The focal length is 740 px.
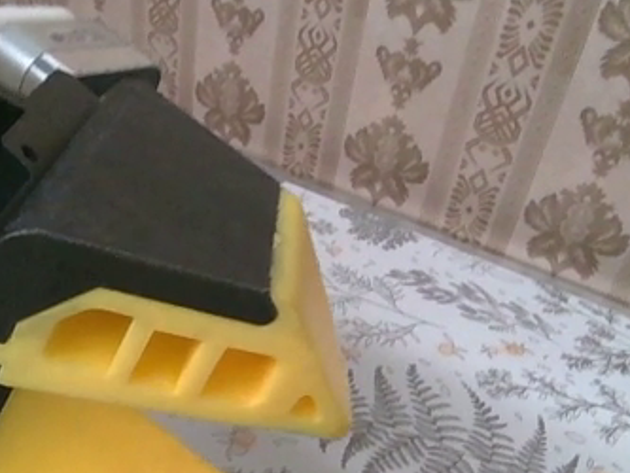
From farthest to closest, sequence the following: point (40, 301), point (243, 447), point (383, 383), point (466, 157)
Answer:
point (466, 157) > point (383, 383) > point (243, 447) > point (40, 301)

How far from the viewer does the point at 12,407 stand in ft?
0.45

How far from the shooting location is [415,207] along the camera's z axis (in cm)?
58.2

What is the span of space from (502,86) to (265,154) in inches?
7.96

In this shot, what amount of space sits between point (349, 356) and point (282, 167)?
0.24 m

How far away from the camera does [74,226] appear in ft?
0.28

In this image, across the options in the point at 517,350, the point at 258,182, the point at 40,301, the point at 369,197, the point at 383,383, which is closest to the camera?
the point at 40,301

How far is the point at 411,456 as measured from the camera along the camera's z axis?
14.79 inches

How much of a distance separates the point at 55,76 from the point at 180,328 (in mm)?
54

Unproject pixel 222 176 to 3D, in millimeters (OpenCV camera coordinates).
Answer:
(-15, -9, 115)

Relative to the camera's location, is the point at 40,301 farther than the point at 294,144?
No

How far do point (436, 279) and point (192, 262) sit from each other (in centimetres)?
41.9

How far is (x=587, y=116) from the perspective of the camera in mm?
495

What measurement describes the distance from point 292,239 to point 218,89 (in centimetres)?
52.8

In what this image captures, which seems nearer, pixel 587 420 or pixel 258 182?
pixel 258 182

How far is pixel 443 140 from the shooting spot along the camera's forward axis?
548 mm

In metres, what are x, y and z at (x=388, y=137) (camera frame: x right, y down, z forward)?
(0.053, -0.073, 0.566)

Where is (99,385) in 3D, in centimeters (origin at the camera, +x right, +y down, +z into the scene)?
(-2.9, 2.0, 9.6)

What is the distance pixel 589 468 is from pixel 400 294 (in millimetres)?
150

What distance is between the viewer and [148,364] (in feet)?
0.33

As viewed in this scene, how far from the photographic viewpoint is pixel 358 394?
1.328ft

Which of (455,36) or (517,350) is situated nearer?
(517,350)

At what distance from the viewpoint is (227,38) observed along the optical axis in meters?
0.59
